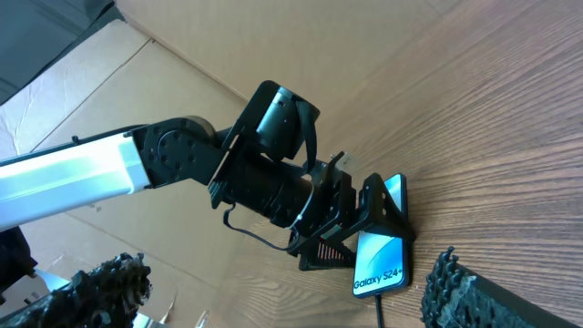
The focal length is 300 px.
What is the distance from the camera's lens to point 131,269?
0.087 m

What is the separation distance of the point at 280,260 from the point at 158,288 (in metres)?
0.513

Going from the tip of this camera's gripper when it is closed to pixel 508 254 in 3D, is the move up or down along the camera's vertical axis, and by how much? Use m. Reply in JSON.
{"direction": "down", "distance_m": 0.037}

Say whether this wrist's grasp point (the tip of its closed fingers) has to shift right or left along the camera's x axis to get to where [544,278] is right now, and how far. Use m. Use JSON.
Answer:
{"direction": "right", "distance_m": 0.174}

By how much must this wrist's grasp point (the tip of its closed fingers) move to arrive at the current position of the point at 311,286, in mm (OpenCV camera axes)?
(35, 159, 366)

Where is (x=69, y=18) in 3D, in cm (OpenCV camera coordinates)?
(-175.5, -115.2, 234.4)

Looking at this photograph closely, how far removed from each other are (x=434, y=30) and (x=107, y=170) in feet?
1.890

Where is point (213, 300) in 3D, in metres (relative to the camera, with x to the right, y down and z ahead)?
(-0.240, 0.439, 0.939)

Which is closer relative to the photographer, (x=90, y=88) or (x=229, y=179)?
(x=229, y=179)

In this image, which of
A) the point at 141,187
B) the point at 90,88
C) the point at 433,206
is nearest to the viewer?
the point at 141,187

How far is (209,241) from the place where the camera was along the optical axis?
100.5 cm

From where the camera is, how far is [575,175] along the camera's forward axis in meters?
0.215

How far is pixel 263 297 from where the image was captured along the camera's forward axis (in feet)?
1.965

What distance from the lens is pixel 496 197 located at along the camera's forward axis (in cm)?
26.0

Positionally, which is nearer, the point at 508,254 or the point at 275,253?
the point at 508,254

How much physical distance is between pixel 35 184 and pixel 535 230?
41.3 cm

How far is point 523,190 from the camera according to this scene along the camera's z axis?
24.3 cm

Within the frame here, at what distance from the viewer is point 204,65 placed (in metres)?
1.103

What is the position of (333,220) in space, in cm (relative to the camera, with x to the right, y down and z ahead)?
(4.3, 5.5, 28.5)

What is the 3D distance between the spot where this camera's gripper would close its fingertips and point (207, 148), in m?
0.189

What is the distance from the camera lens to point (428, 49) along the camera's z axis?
531mm

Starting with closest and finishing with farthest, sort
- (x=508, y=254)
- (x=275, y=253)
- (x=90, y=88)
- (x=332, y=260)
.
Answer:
(x=508, y=254) < (x=332, y=260) < (x=275, y=253) < (x=90, y=88)

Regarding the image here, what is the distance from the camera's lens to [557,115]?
25.1 centimetres

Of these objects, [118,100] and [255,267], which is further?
[118,100]

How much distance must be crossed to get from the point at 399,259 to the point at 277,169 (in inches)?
6.21

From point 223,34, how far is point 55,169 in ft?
2.439

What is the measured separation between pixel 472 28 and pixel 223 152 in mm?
421
